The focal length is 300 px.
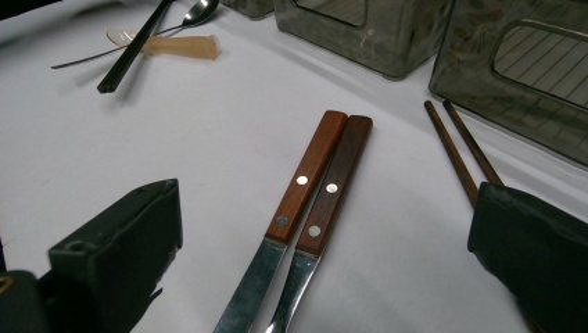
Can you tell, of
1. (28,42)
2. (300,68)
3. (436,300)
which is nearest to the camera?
(436,300)

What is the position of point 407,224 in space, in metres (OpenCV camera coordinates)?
(0.057, 0.029, 0.153)

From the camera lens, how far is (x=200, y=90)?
0.827 ft

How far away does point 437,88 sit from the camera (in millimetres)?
203

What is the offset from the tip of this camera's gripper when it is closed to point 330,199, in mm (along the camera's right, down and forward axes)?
(10, 10, 45)

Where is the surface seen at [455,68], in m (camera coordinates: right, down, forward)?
(0.099, -0.060, 0.184)

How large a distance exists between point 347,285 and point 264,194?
68 mm

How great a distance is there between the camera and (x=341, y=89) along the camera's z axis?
228 millimetres

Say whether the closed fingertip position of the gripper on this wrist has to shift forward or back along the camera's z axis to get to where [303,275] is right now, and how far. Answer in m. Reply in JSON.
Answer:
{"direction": "forward", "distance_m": 0.025}

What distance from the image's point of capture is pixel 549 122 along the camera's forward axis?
0.160m

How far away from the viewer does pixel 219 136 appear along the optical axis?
0.213 m

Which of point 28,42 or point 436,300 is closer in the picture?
point 436,300

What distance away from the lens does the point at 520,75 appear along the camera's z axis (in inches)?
6.38

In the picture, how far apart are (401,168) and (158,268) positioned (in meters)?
0.141

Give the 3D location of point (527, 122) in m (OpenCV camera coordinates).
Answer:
(0.132, -0.025, 0.169)

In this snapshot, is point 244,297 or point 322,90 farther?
point 322,90

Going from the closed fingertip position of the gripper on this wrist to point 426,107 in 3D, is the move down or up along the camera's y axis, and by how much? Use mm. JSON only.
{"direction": "up", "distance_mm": 46}

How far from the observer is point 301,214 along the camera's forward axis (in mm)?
158

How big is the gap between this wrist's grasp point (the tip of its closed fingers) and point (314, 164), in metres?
0.061

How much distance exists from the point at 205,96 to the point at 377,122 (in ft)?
0.454

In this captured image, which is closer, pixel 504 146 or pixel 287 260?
pixel 287 260

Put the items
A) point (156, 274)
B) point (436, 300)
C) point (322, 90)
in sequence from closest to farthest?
point (156, 274), point (436, 300), point (322, 90)

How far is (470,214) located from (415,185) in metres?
0.030

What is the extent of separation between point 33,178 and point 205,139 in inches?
4.86

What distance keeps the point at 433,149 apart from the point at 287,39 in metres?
0.179

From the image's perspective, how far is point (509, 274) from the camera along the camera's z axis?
0.074 meters

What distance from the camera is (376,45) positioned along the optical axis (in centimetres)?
21.9
